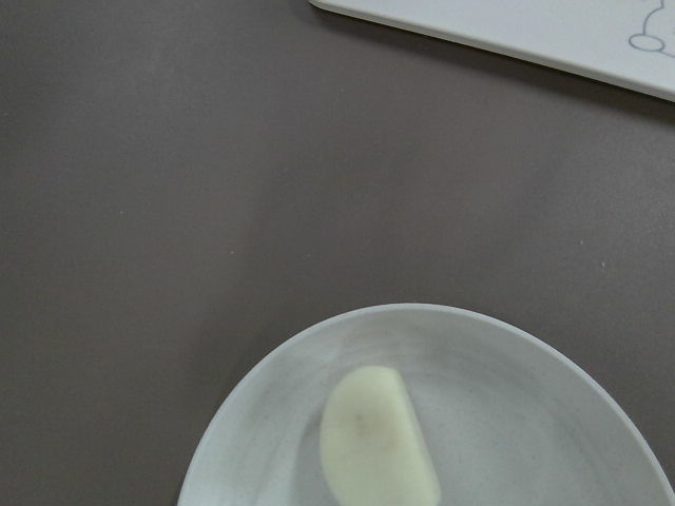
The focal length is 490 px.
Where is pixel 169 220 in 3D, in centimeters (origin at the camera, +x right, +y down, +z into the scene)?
(-10.0, -1.8, 28.9)

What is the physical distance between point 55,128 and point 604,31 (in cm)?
35.6

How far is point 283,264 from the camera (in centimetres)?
26.7

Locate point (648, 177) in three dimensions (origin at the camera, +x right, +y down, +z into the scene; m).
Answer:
(0.162, -0.039, 0.254)

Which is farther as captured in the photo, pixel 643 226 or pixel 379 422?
pixel 643 226

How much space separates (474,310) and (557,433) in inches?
2.55

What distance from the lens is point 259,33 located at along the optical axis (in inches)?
13.12

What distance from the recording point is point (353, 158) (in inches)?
11.22

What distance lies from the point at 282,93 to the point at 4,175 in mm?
192

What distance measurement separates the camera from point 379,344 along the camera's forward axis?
0.751ft

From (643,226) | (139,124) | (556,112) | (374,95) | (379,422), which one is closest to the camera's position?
(379,422)

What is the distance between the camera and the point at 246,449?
0.724ft

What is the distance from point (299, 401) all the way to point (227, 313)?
0.064m

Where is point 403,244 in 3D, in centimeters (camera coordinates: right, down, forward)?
(3.5, -0.4, 26.1)

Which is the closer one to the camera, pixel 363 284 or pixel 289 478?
pixel 289 478

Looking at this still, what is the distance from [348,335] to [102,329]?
14.1cm

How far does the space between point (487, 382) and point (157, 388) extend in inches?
6.48

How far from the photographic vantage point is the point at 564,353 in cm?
22.8

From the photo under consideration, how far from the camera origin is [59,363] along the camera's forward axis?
0.872 feet

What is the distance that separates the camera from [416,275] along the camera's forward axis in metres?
0.253

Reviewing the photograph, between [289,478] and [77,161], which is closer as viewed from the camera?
[289,478]

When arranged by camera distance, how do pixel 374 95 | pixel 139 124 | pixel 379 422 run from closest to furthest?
pixel 379 422 → pixel 374 95 → pixel 139 124

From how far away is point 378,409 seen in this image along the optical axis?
8.76 inches
